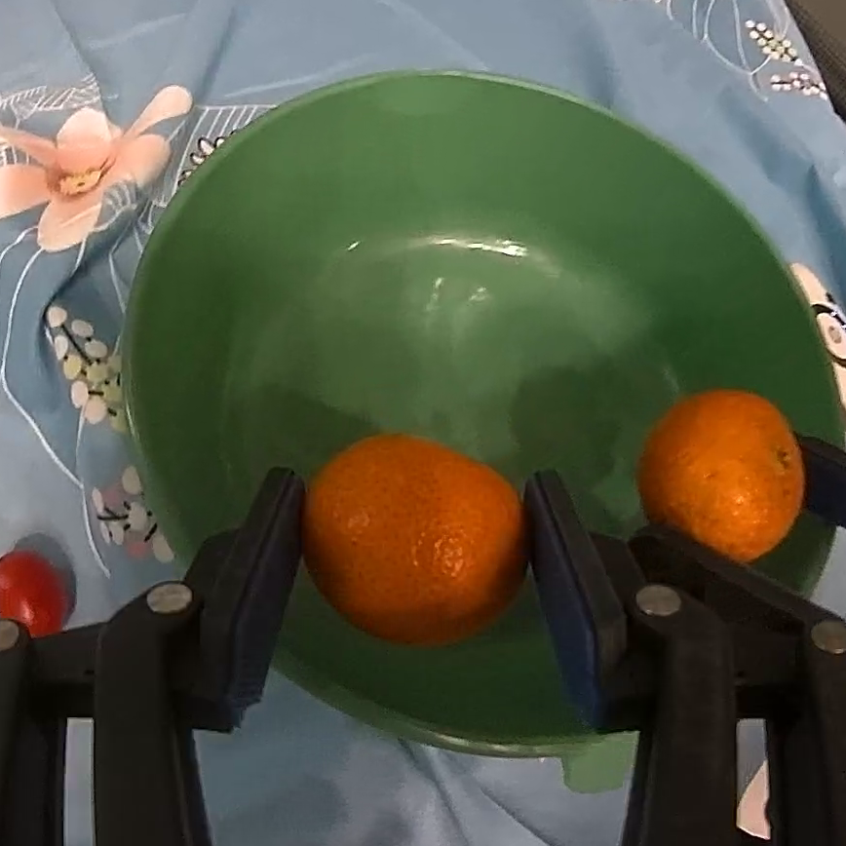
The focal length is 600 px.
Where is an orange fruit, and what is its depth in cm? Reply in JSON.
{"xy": [411, 531], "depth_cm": 9.7}
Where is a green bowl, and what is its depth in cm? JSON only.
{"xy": [487, 267], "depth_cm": 24.0}
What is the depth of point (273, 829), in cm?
11.4
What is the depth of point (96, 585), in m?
0.158
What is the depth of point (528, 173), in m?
0.225
